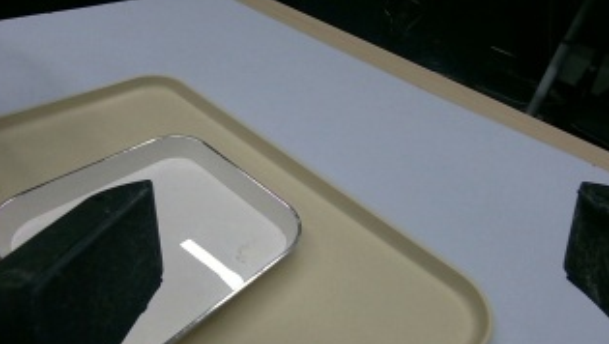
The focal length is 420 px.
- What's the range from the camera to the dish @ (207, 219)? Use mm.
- 300 mm
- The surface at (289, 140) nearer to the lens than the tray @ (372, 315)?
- no
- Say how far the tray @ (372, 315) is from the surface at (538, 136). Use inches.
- 12.5 in
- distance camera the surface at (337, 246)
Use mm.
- 291 mm
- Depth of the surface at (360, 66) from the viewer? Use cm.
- 51.9 cm
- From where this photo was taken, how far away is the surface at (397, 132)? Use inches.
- 16.3 in
